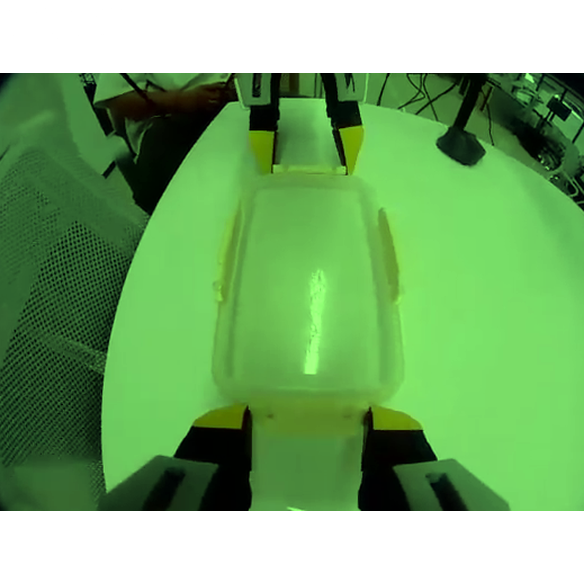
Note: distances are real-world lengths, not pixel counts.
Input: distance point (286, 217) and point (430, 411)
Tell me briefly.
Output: They're about 175 mm apart.
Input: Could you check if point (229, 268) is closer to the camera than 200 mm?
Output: yes
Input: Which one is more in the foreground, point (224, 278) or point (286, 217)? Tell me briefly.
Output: It's point (224, 278).
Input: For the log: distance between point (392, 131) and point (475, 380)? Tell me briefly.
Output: Close to 298 mm.
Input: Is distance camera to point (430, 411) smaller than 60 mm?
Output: no
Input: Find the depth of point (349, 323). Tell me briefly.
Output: 145 mm from the camera.
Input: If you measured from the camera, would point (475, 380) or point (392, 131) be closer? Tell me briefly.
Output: Point (475, 380), it seems.
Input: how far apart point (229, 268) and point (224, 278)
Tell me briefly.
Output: They're about 9 mm apart.
